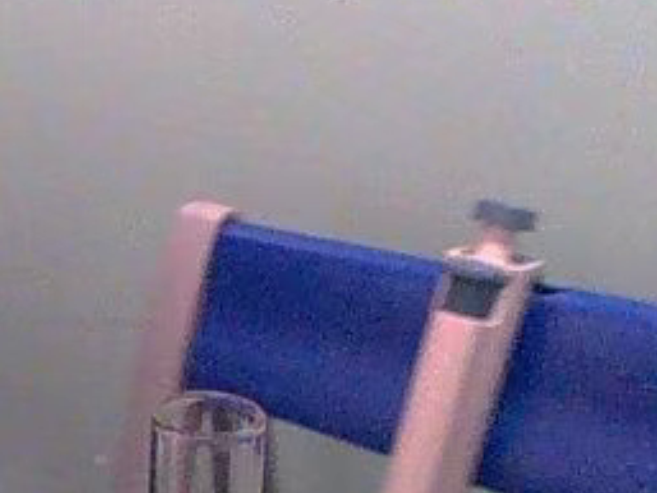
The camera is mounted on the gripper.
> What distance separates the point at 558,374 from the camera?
Close to 329mm.
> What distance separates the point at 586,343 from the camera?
Close to 325mm.
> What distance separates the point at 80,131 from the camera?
Close to 579mm.
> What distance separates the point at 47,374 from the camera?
Close to 632mm.
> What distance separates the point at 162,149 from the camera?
Close to 550mm.
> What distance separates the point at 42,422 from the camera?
Close to 643mm.
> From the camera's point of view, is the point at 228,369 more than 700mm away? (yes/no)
No.
